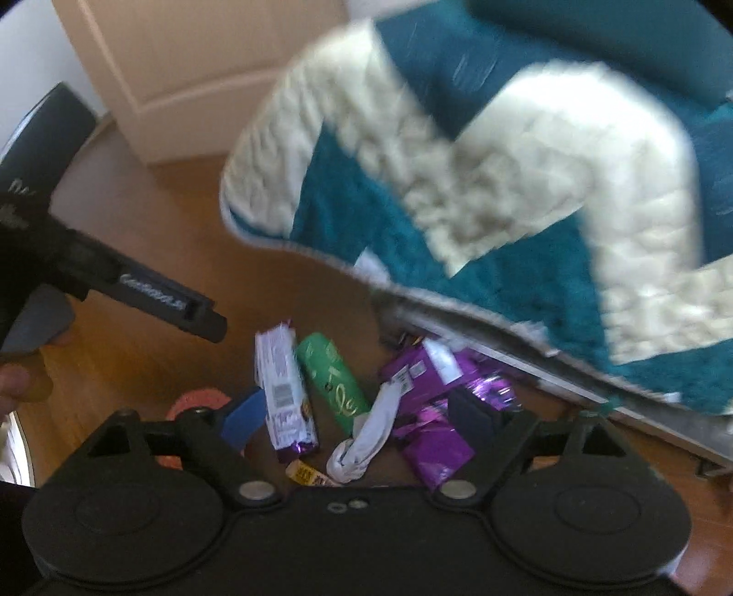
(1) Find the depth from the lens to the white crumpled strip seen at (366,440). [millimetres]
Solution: Around 354 mm.
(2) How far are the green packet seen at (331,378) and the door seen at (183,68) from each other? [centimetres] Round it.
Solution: roughly 77 cm
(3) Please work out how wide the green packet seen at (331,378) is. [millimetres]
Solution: 47 mm, roughly.
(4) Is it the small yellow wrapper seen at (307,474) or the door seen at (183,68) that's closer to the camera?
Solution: The small yellow wrapper is nearer the lens.
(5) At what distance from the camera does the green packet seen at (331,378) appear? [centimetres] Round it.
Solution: Approximately 41 cm.
